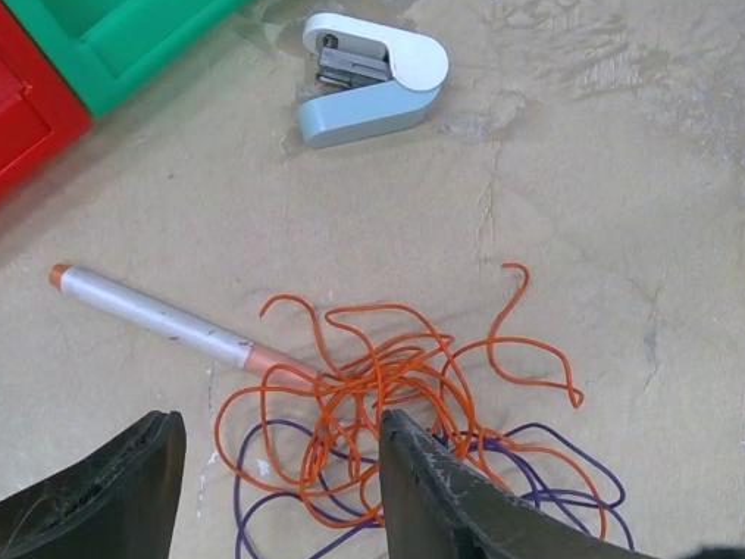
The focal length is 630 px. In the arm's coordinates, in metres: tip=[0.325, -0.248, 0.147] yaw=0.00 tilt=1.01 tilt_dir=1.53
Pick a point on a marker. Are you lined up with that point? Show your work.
Marker: pixel (187, 330)
Spot straight below the gripper: (272, 428)
Gap right in the picture ≈ -0.038 m
Gap up in the picture ≈ 0.040 m
Picture right, in the arm's axes = (cos(yaw), sin(yaw)) = (cos(0.00), sin(0.00)) = (1.000, 0.000)
Picture up, in the arm's axes = (-sin(yaw), cos(yaw)) = (0.000, 1.000)
Move = gap right · picture right + gap up · picture up = -0.038 · (1.000, 0.000) + 0.040 · (0.000, 1.000) = (-0.038, 0.040) m
New position = tip + move = (0.325, -0.248) + (-0.038, 0.040) = (0.287, -0.208) m
Distance to move = √((-0.038)² + 0.040²) = 0.055 m
Lined up (within 0.02 m)? 0.055 ≥ 0.02, so no
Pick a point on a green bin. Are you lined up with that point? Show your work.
Green bin: pixel (157, 9)
Spot straight below the gripper: (272, 428)
Gap right in the picture ≈ -0.050 m
Gap up in the picture ≈ 0.165 m
Picture right, in the arm's axes = (cos(yaw), sin(yaw)) = (cos(0.00), sin(0.00)) = (1.000, 0.000)
Picture up, in the arm's axes = (-sin(yaw), cos(yaw)) = (0.000, 1.000)
Move = gap right · picture right + gap up · picture up = -0.050 · (1.000, 0.000) + 0.165 · (0.000, 1.000) = (-0.050, 0.165) m
New position = tip + move = (0.325, -0.248) + (-0.050, 0.165) = (0.275, -0.083) m
Distance to move = √((-0.050)² + 0.165²) = 0.172 m
Lined up (within 0.02 m)? 0.172 ≥ 0.02, so no
